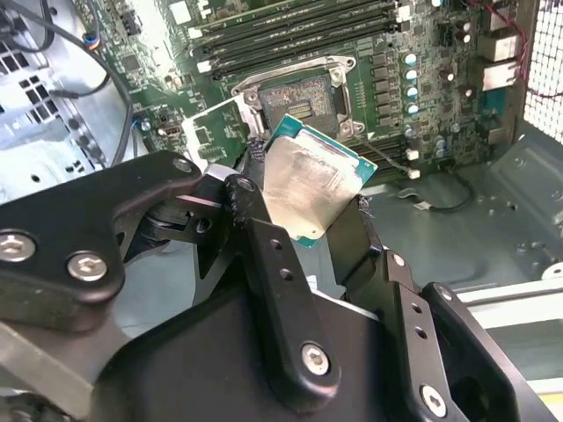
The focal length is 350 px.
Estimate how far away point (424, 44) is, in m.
0.265
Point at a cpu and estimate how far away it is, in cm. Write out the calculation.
Location: (312, 180)
Edge pixels: (264, 158), (343, 207)
Apparent size = sqrt((343 - 264)^2 + (207 - 158)^2) = 93 px
Actual size ≈ 4.1 cm
Distance from the camera = focal length * actual size / apparent size = 350 * 4.1 / 93 = 15.4 cm
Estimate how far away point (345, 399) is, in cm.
6.5
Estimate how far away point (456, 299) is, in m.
0.111
